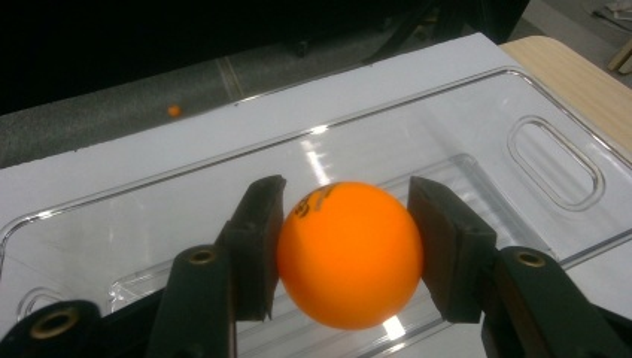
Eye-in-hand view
depth of the point at 204,109

about 119.2 cm

depth of the point at 242,32

about 120.5 cm

depth of the point at 69,129

about 114.9 cm

depth of the point at 93,60

about 109.6 cm

depth of the point at 251,66

about 132.2 cm

depth of the point at 81,100

about 122.1 cm

